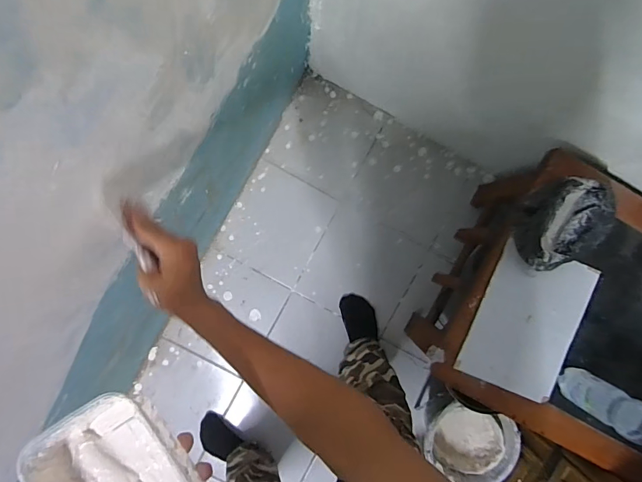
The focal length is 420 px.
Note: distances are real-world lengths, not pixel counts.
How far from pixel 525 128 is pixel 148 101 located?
686 mm

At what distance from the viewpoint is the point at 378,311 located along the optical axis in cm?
119.8

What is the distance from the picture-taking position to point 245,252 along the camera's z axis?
1.167 meters

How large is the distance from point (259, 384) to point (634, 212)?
85.1 centimetres

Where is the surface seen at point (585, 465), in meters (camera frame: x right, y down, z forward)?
(0.551, 0.469, 0.866)

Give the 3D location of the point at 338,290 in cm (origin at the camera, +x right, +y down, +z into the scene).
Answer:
(4.9, 14.0, 117.9)

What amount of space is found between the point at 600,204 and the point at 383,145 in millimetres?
557

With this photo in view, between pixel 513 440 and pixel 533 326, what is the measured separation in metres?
0.433

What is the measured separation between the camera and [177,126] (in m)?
0.552

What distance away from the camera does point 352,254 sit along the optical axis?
118.5cm

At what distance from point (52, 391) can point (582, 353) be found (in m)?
1.043

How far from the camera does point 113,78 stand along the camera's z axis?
377 mm

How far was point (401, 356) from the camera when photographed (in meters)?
1.195

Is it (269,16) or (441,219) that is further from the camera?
(441,219)

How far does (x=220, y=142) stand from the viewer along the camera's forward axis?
2.530 feet

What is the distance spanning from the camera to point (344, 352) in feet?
3.789

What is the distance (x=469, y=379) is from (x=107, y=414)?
0.657m

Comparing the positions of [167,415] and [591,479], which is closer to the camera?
[591,479]

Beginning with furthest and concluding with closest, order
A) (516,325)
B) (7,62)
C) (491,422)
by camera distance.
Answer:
(491,422)
(516,325)
(7,62)

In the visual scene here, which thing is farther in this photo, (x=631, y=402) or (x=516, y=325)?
(x=516, y=325)

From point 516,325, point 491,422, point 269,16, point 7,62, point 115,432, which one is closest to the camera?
point 7,62

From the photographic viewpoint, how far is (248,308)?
3.826 ft

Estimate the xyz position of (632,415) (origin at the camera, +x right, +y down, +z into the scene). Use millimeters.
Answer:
(515, 287, 684)
